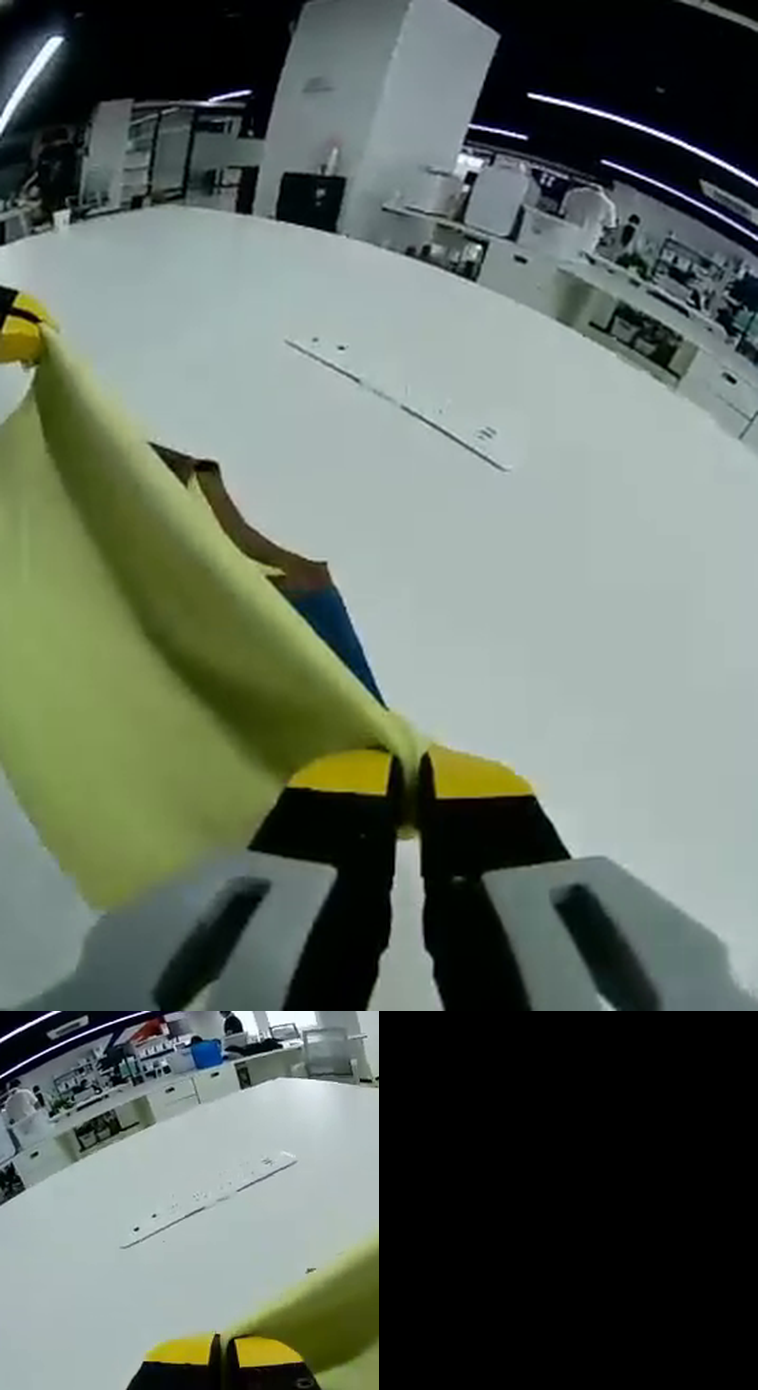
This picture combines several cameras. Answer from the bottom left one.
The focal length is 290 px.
[INFO] the surface at <114, 1151> depth estimate: 82.3 centimeters
[INFO] the surface at <262, 1374> depth: 7.6 centimeters
[INFO] distance to the long flat white strip at <207, 1195> minus distance to the broad white table at <43, 1301>: 8.9 centimeters
[INFO] the surface at <137, 1330> depth: 25.2 centimeters
